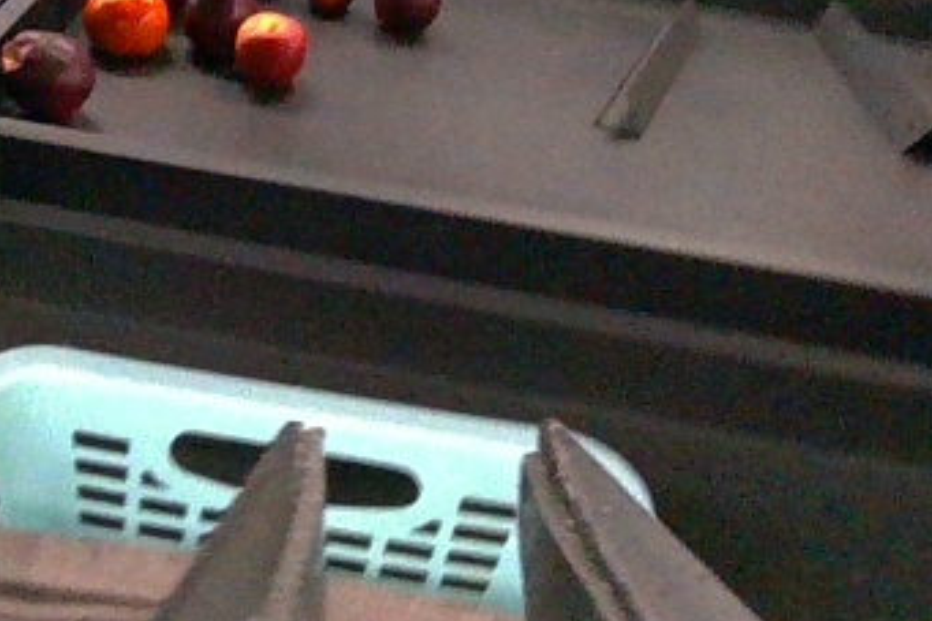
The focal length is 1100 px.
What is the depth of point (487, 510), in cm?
46.4
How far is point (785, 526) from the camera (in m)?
0.692
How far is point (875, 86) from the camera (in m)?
1.238
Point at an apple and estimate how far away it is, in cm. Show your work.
Location: (271, 39)
Edges: (271, 12), (271, 88)
Span in the image = 88 − 12 = 76 px
Real span ≈ 7.8 cm
Distance from the camera = focal length × real span / span in the image = 1100 × 7.8 / 76 = 112.9 cm
